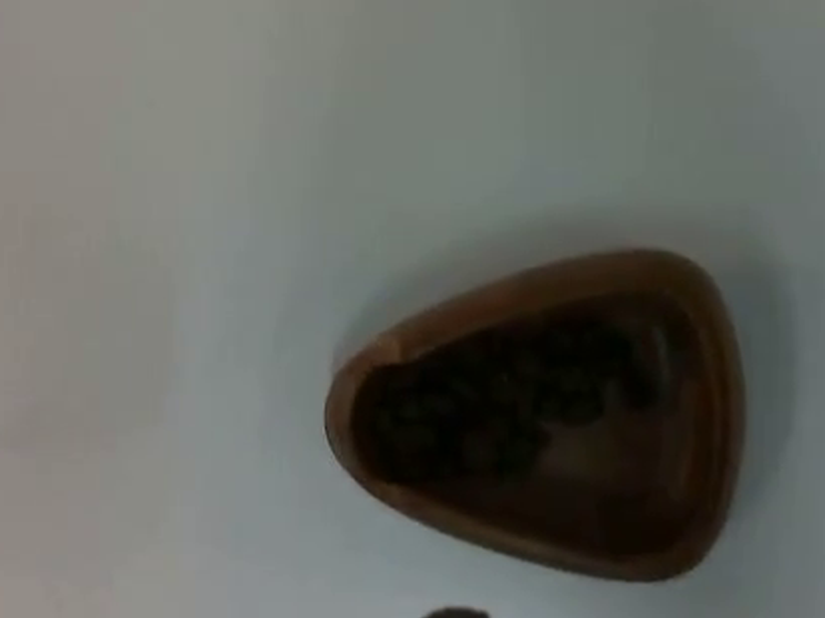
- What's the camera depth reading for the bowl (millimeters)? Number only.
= 296
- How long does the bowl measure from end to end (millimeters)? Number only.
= 96
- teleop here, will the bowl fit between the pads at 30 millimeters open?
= no
